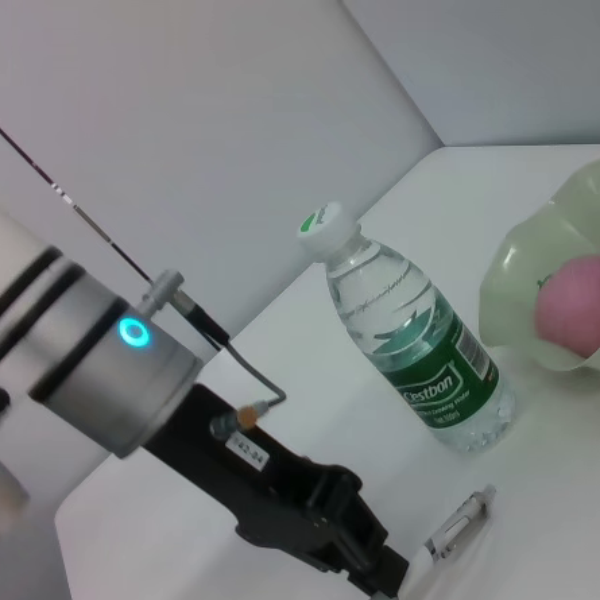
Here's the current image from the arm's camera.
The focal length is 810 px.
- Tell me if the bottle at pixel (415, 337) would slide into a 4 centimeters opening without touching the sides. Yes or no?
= No.
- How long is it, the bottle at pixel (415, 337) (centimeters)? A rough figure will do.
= 18
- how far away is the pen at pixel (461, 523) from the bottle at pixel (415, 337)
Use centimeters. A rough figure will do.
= 11
